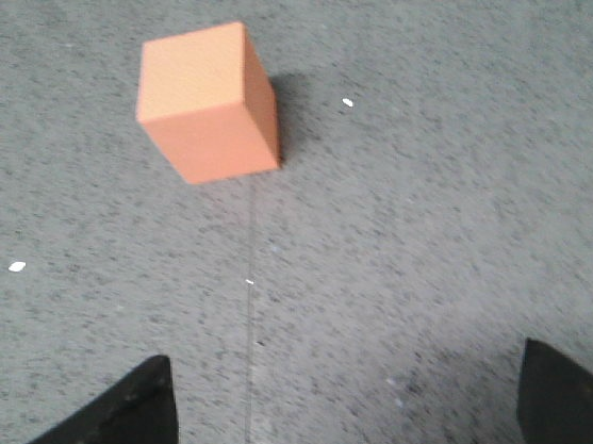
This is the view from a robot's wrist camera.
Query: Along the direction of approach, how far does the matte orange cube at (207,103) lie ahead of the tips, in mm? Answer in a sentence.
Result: In the gripper's forward direction, the gap from the tips to the matte orange cube at (207,103) measures 189 mm.
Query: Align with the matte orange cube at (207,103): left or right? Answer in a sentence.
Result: Aligning the TCP with the matte orange cube at (207,103) requires a shift to the left.
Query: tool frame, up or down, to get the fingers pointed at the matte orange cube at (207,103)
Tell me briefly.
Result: It's up.
